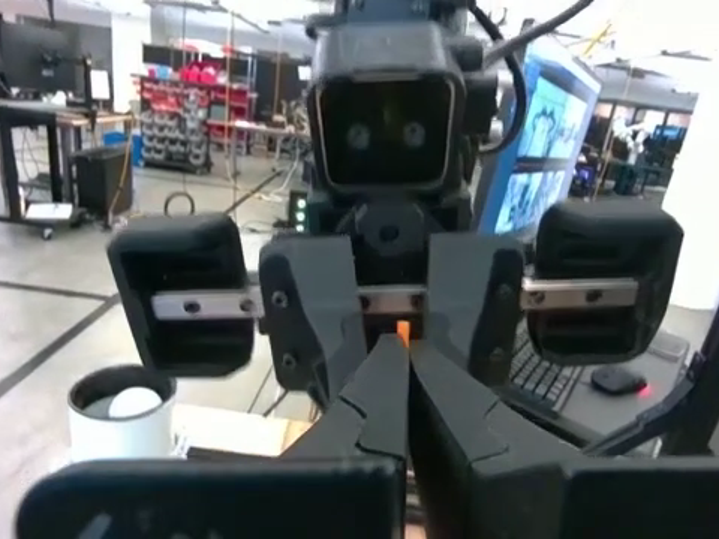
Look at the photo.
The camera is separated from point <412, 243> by 17 centimeters.
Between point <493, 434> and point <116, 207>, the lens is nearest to point <493, 434>.
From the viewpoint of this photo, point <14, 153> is 358 centimeters away.
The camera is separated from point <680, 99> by 468 centimeters.
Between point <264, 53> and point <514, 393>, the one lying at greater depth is point <264, 53>.
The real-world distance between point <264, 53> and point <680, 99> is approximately 433 centimeters.
